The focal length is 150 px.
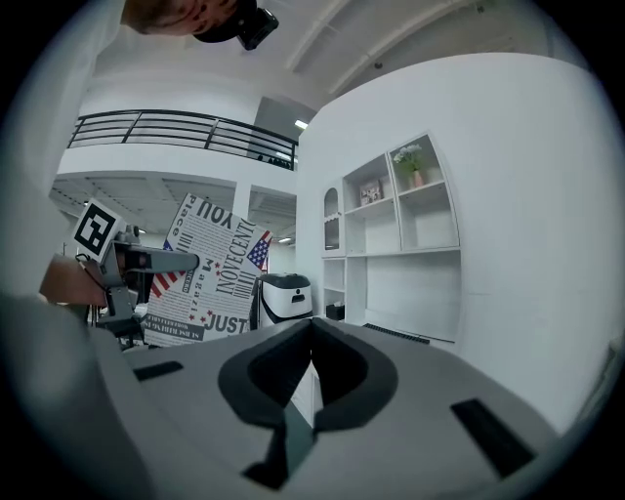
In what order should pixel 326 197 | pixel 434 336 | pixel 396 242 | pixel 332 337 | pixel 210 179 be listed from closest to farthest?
pixel 332 337 < pixel 434 336 < pixel 396 242 < pixel 326 197 < pixel 210 179

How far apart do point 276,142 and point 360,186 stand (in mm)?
2361

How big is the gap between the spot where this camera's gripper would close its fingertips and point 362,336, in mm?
46

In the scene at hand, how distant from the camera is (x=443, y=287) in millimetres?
668

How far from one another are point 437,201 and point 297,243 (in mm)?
1817

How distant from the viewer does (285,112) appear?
109.66 inches

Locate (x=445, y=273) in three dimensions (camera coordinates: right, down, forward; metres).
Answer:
(0.761, 0.147, 0.667)

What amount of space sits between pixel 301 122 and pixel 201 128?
7.763 feet

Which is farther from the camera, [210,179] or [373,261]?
[210,179]

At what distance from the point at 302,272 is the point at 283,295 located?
2.190 feet

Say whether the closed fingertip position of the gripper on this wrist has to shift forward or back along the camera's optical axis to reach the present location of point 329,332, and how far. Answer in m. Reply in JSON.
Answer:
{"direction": "back", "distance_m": 0.021}

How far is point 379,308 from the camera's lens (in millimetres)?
1024

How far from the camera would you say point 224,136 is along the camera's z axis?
1.957m

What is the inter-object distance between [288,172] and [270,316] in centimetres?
225.6

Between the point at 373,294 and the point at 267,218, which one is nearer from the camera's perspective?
the point at 373,294

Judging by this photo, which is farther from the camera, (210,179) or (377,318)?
(210,179)

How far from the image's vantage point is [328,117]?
171.3 centimetres

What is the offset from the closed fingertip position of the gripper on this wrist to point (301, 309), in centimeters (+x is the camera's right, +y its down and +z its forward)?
(-11.1, 58.1, 136.0)

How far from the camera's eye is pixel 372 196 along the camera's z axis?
1040 mm

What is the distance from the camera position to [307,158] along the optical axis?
215.4cm

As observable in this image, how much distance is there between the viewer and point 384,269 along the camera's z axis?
102.5cm

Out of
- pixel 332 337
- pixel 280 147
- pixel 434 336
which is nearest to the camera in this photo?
pixel 332 337

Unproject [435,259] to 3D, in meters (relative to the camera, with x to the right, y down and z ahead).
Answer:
(0.729, 0.066, 0.729)

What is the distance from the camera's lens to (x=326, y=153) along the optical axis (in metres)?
1.703

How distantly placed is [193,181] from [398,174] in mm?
2575

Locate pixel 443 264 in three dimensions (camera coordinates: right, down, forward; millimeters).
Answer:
(756, 92, 682)

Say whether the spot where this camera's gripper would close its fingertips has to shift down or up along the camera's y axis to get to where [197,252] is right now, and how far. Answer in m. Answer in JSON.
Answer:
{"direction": "up", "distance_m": 0.046}
